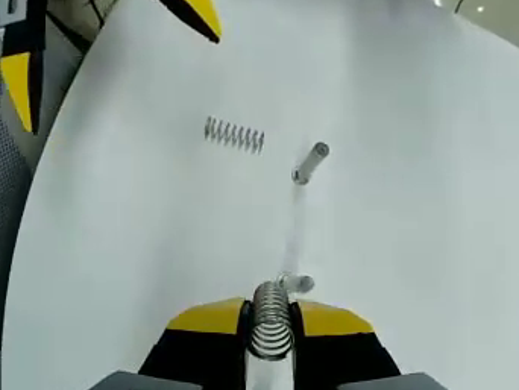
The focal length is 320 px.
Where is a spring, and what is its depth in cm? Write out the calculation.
Location: (229, 134)
Opposite edges: (206, 127), (263, 143)
Span in pixels = sqrt((263 - 206)^2 + (143 - 127)^2) = 59 px
Real span: about 5.2 cm
Depth = focal length * real span / span in pixels = 320 * 5.2 / 59 = 28.2 cm
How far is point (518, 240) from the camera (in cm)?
28.8
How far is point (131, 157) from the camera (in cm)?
26.0
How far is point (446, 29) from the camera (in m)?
0.39
